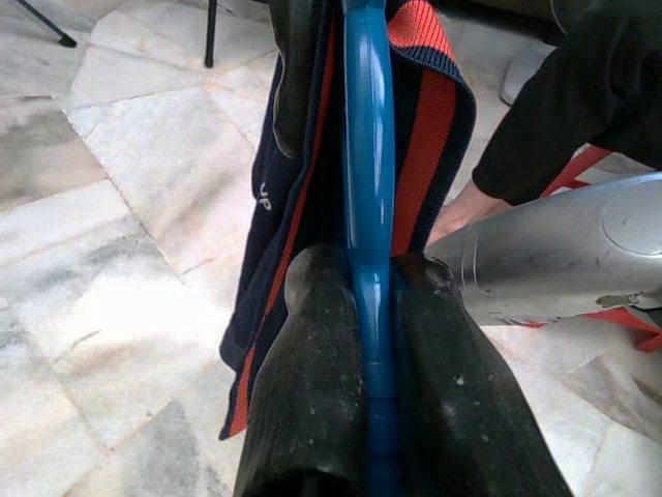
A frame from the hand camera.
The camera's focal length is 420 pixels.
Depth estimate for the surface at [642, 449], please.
Somewhere near 86.1 centimeters.
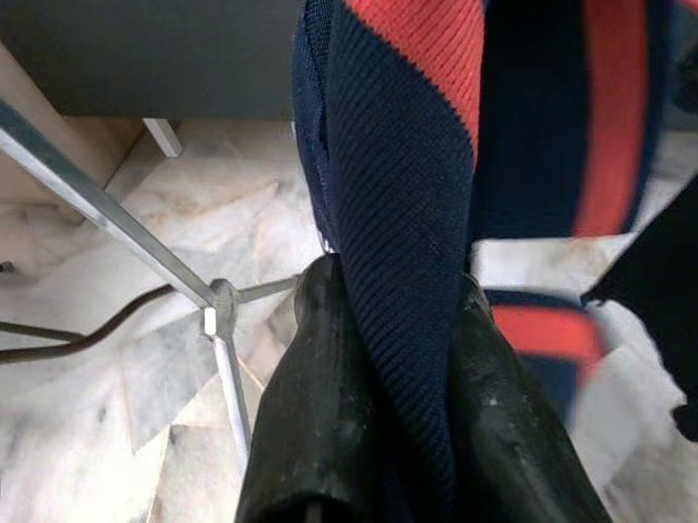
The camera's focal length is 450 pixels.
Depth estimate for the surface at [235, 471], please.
Somewhere near 75.7 centimeters.
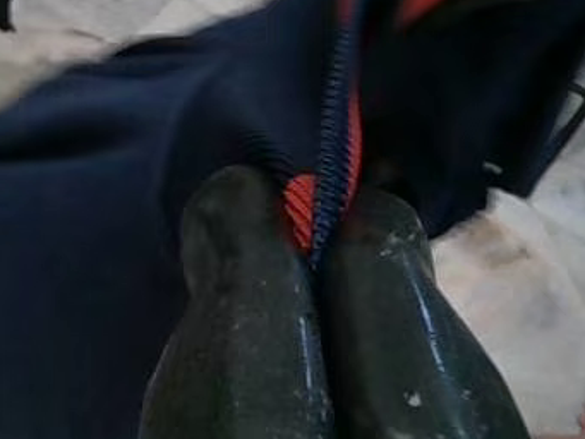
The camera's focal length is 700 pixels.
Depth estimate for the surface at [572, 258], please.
Somewhere near 114.8 centimeters.
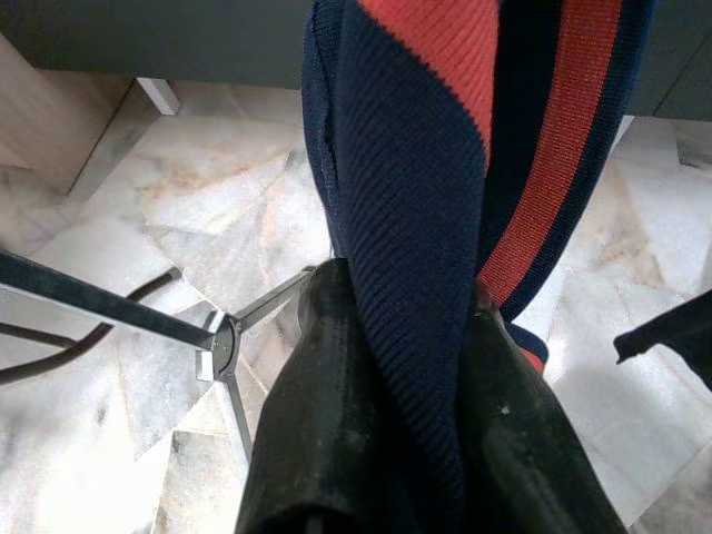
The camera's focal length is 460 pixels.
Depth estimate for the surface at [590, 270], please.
Somewhere near 82.7 centimeters.
